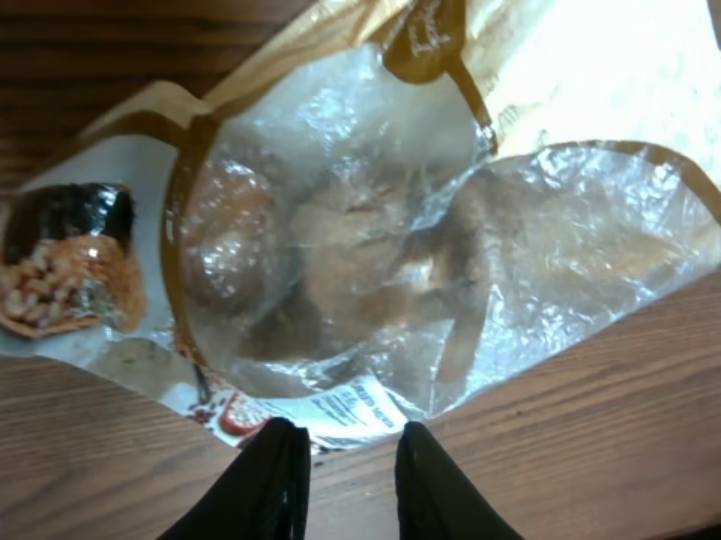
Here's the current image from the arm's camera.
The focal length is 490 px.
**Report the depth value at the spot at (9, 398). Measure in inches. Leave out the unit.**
5.9

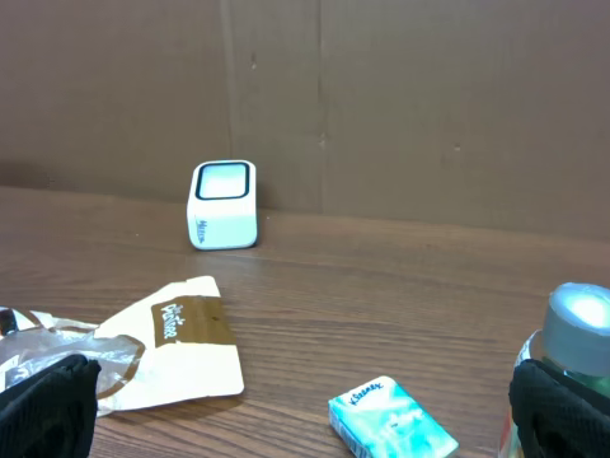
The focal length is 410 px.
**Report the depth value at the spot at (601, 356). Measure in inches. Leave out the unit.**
5.9

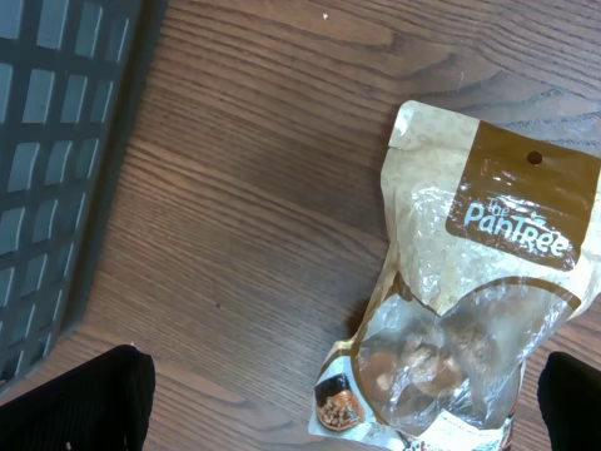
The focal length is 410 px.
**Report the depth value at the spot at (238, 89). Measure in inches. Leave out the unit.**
10.9

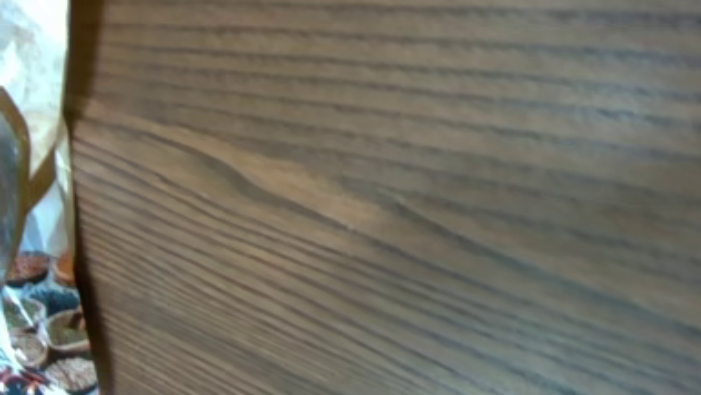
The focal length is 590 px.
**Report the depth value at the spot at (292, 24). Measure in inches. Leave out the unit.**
7.0

